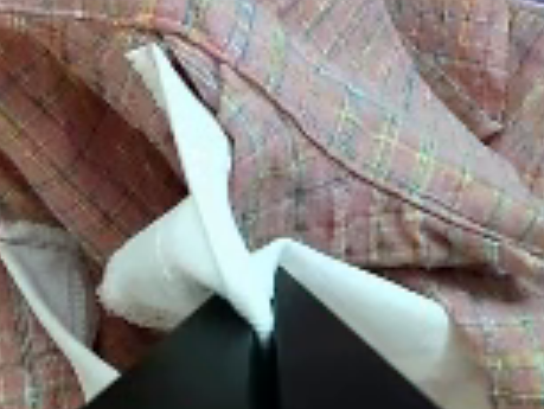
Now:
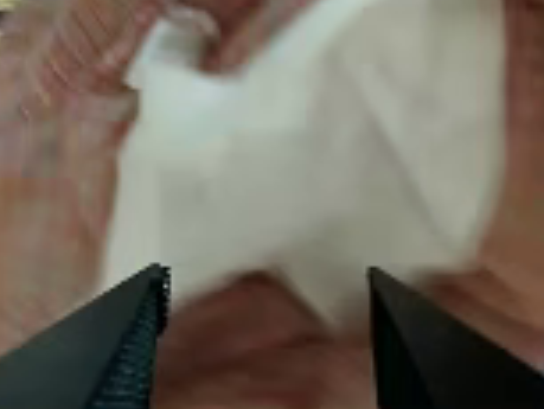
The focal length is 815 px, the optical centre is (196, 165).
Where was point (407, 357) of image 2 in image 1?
on the gripper
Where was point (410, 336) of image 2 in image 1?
on the gripper
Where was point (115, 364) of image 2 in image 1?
on the gripper
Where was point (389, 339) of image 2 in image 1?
on the gripper
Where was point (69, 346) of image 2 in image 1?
on the gripper
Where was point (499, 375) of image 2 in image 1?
on the gripper
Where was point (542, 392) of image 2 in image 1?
on the gripper
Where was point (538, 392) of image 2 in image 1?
on the gripper
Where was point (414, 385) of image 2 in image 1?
on the gripper
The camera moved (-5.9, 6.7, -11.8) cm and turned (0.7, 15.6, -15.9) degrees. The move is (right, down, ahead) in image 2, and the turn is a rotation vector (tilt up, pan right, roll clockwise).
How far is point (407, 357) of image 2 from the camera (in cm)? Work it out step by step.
Match in image 1: it moves with the camera, so can't triangulate
Depth ≈ 13.2 cm
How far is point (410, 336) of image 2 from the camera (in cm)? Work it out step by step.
Match in image 1: it moves with the camera, so can't triangulate
Depth ≈ 13.2 cm
